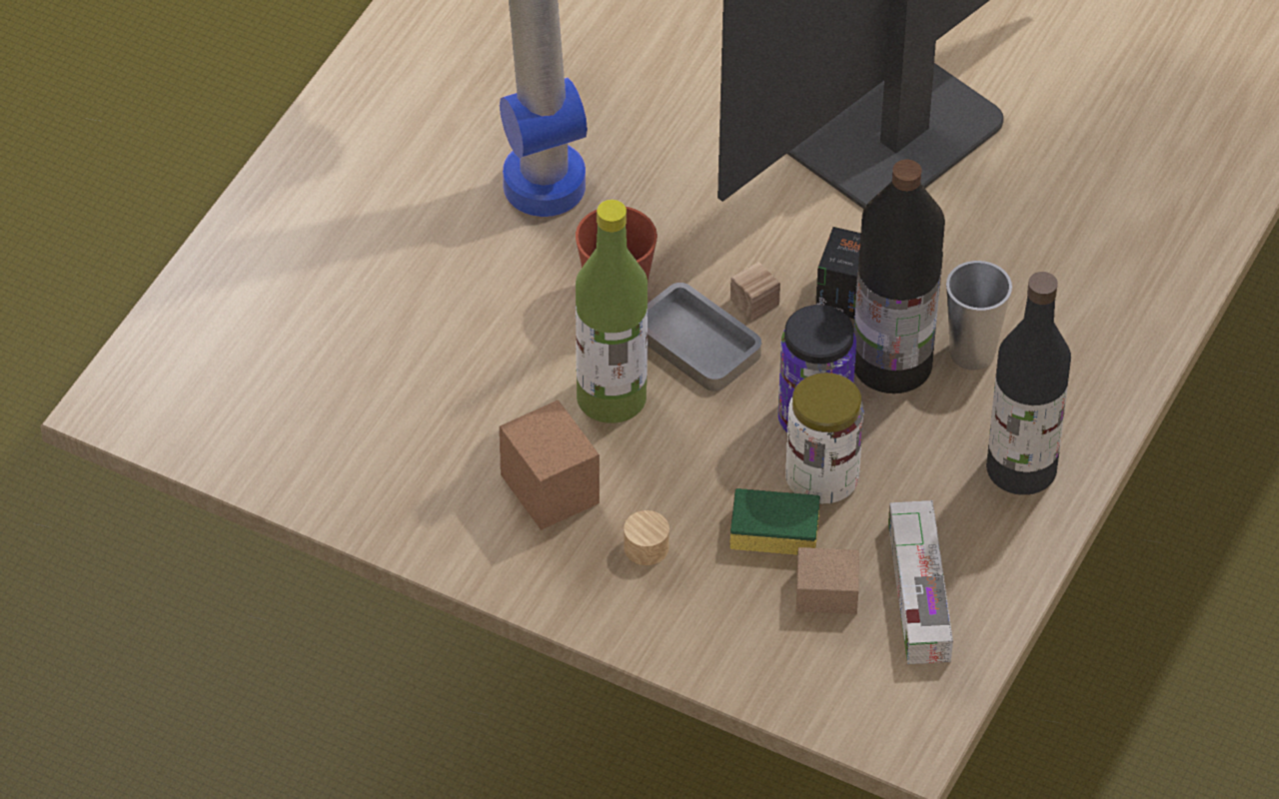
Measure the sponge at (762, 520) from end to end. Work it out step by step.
Physical size ≈ 9.1 cm
Opposite edges: (731, 518), (818, 525)
Apparent size = √((818 - 731)² + (525 - 518)²) = 87 px
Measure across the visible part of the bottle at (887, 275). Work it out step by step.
Physical size ≈ 8.6 cm
Opposite edges: (857, 273), (939, 279)
Apparent size = √((939 - 857)² + (279 - 273)²) = 82 px
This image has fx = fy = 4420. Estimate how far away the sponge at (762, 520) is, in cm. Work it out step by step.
Depth = focal length × physical size / apparent size = 4420 × 9.1 / 87 = 462.3 cm
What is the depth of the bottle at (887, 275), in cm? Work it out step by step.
Depth = focal length × physical size / apparent size = 4420 × 8.6 / 82 = 463.6 cm
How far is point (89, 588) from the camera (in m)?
5.543
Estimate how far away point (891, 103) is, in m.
4.951
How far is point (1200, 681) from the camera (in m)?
5.461
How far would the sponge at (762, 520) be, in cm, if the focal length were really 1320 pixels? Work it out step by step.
Depth = focal length × physical size / apparent size = 1320 × 9.1 / 87 = 138.1 cm
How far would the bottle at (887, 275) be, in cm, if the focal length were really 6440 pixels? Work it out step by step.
Depth = focal length × physical size / apparent size = 6440 × 8.6 / 82 = 675.4 cm
